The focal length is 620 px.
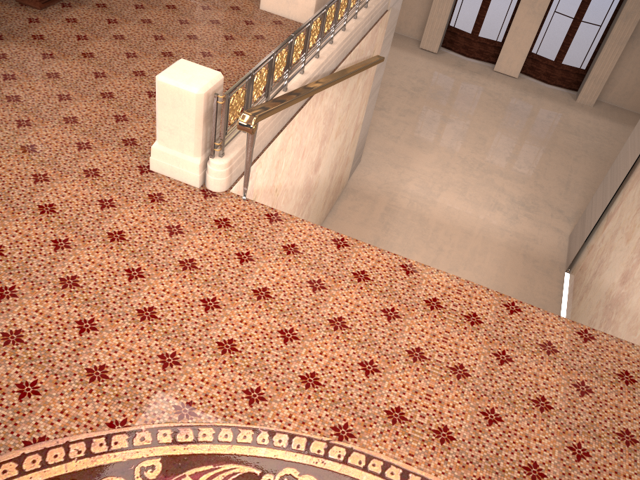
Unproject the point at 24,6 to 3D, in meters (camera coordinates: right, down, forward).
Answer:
(-3.14, -2.46, 6.90)

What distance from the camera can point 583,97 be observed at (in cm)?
1511

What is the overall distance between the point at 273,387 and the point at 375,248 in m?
1.61

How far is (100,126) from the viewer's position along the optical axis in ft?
17.9

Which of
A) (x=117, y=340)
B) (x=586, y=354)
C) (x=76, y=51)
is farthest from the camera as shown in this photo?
(x=76, y=51)

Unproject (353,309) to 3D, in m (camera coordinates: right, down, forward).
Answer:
(0.23, 0.49, 4.30)

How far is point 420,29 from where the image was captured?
1619cm

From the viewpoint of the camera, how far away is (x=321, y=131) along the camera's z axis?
7487 mm

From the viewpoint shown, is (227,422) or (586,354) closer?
(227,422)

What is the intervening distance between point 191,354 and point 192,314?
1.10ft

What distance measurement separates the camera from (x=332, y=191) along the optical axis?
9698 mm

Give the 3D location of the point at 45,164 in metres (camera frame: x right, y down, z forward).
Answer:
(-2.14, -0.58, 4.92)

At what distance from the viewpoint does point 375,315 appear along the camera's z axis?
4.30 metres

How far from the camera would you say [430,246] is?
9.93 m

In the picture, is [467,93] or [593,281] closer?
[593,281]

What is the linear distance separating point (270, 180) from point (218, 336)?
253cm

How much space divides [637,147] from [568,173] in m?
3.66

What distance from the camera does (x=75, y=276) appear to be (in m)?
4.08

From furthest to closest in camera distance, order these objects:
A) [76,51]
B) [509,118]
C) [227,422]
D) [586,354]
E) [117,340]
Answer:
[509,118]
[76,51]
[586,354]
[117,340]
[227,422]

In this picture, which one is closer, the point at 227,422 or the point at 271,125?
the point at 227,422

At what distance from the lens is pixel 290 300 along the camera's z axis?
426cm

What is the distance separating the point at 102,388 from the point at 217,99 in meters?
2.26

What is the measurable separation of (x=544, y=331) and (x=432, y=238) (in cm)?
565
